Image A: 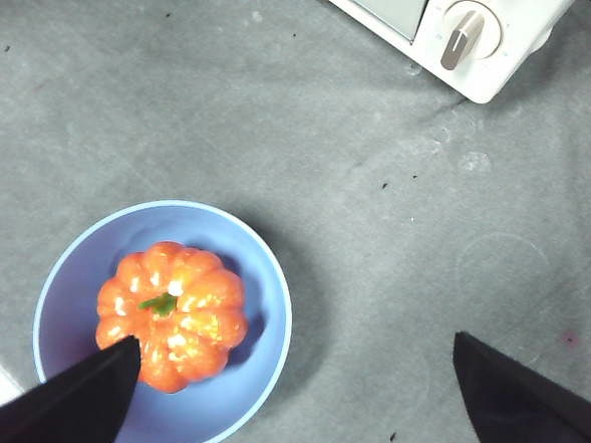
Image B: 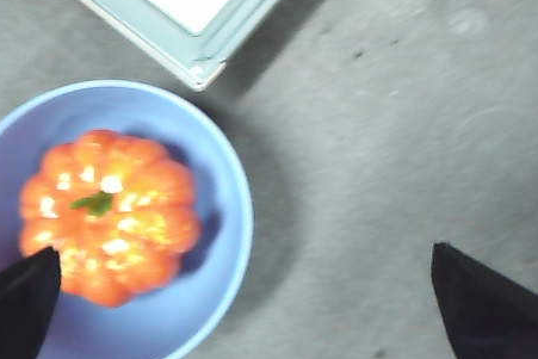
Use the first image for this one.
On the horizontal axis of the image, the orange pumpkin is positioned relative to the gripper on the left.
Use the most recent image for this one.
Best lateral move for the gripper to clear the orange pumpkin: right.
